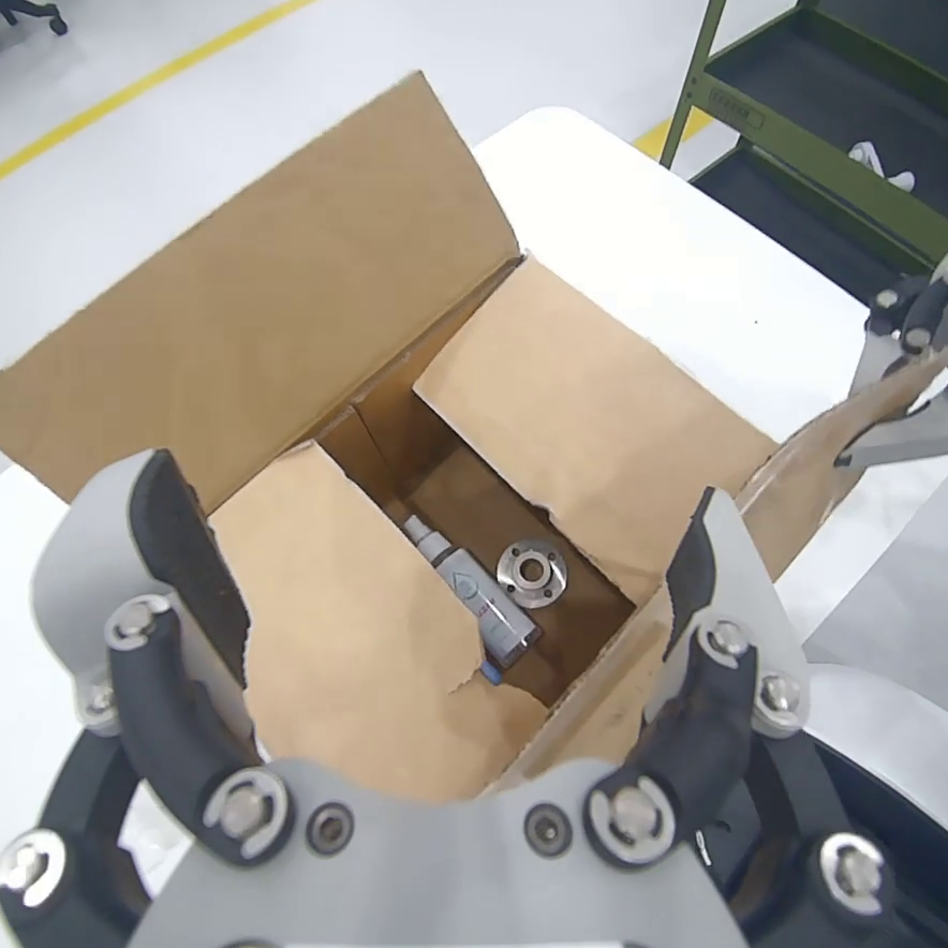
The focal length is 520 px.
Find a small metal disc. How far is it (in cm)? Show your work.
Position in the image: (534, 572)
Endpoints: (510, 546), (557, 599)
Size in pixels = √((557 − 510)² + (599 − 546)²) = 71 px
Actual size ≈ 5.4 cm
Depth = focal length × actual size / size in pixels = 520 × 5.4 / 71 = 39.5 cm
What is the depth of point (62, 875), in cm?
6.0
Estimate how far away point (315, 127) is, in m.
1.60
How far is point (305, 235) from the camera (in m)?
0.28
